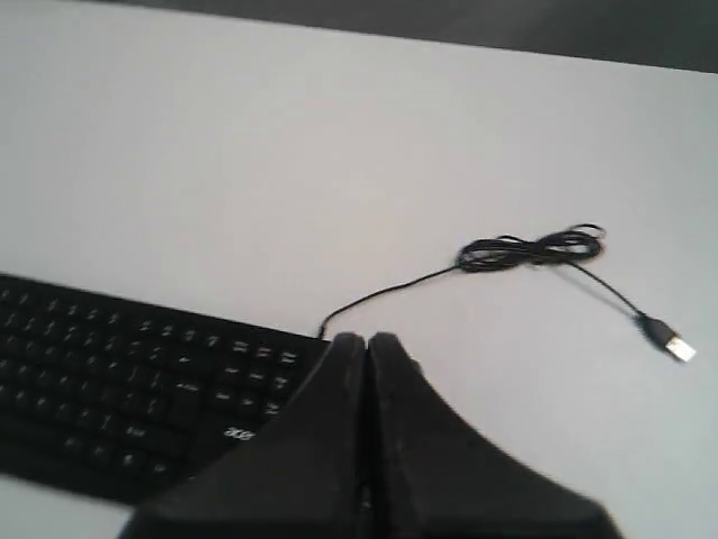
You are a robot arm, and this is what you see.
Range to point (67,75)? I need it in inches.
Approximately 25.2 inches.
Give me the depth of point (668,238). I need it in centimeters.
Its depth is about 45.4 centimeters.
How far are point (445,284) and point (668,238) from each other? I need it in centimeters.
It comes to 18.4 centimeters.
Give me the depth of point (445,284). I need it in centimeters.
It's 45.5 centimeters away.
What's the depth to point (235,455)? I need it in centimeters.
6.9 centimeters or so.
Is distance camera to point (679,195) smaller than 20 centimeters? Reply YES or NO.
NO
